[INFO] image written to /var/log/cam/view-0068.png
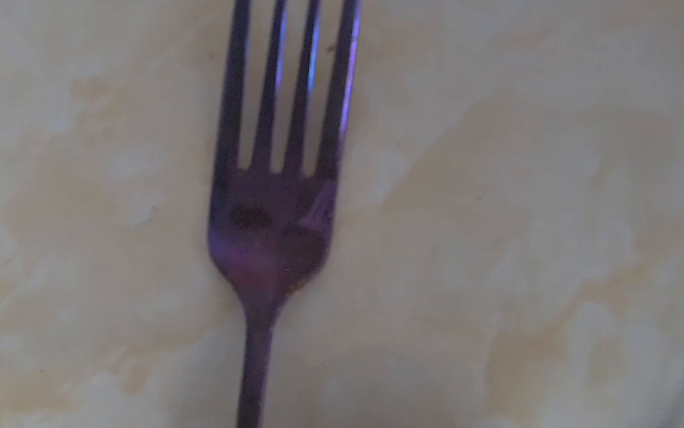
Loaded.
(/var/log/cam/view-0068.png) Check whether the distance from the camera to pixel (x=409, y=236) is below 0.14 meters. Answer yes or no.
Yes
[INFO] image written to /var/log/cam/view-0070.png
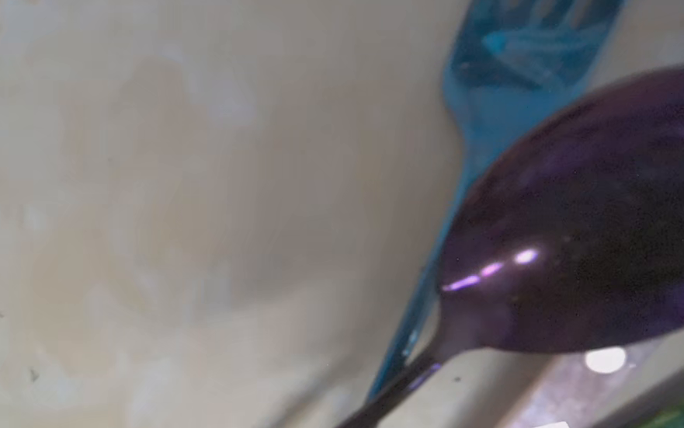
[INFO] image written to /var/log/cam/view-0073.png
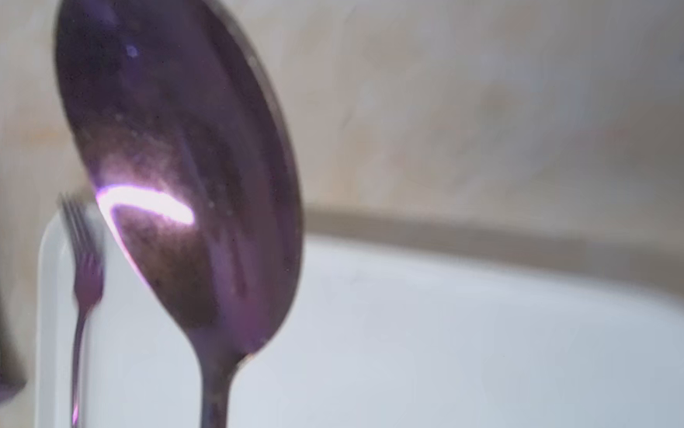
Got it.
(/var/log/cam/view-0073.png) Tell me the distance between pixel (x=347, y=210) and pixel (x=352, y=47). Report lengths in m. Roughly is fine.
Approximately 0.06 meters.
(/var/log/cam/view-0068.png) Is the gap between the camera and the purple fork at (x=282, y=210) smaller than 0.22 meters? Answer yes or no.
Yes
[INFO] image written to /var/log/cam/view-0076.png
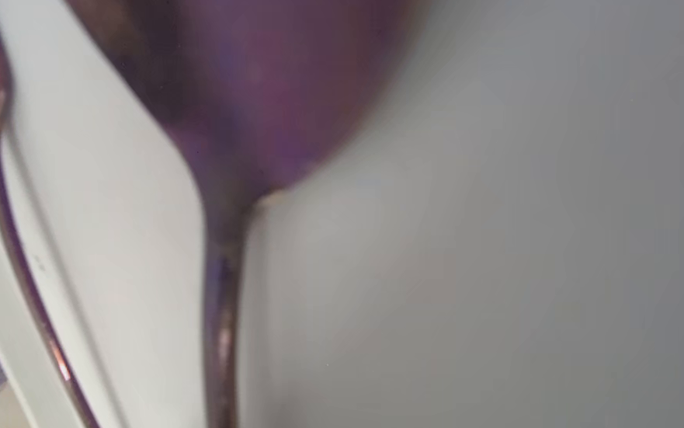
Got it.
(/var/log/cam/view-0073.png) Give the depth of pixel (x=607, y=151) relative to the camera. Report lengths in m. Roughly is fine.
Somewhere near 0.17 meters.
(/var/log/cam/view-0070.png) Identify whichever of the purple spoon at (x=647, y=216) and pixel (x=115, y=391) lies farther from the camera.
Farther: pixel (x=115, y=391)
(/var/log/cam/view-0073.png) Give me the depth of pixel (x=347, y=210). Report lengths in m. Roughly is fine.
That's 0.21 meters.
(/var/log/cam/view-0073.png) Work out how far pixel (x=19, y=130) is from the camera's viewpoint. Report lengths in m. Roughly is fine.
Somewhere near 0.30 meters.
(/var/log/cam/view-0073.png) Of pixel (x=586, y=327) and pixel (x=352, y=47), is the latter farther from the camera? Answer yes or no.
Yes
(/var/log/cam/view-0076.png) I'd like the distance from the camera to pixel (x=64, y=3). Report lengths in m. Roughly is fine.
About 0.05 meters from the camera.
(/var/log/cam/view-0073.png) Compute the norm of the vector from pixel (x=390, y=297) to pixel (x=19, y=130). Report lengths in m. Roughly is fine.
Just about 0.25 meters.
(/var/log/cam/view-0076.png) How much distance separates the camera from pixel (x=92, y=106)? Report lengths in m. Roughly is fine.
0.06 meters or so.
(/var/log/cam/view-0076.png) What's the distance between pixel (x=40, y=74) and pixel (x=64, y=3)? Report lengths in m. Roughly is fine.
0.01 meters
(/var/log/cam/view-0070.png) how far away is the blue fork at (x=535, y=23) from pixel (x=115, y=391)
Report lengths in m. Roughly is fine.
Best guess: 0.12 meters.
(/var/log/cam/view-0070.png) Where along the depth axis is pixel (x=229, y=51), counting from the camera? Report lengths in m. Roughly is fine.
Estimated at 0.11 meters.
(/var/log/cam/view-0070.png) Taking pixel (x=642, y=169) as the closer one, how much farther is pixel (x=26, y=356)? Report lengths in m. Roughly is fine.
About 0.04 meters.
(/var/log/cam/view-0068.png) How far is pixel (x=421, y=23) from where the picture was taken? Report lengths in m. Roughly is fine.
Maybe 0.10 meters.
